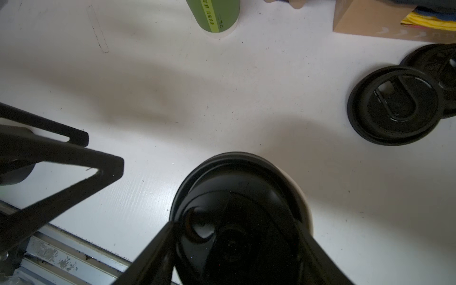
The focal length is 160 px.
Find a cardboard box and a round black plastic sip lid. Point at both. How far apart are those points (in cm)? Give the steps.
Cardboard box: pixel (372, 18), depth ≈ 19.2 cm
Round black plastic sip lid: pixel (395, 106), depth ≈ 18.2 cm
Offset in the image plane ≈ 10.3 cm
Depth offset = 19.2 - 18.2 = 1.0 cm
Straight-line distance = √(offset in the image plane² + depth offset²) = √(10.3² + 1.0²) = 10.3 cm
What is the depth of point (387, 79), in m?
0.18
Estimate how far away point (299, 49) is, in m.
0.23
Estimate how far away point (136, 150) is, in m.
0.23
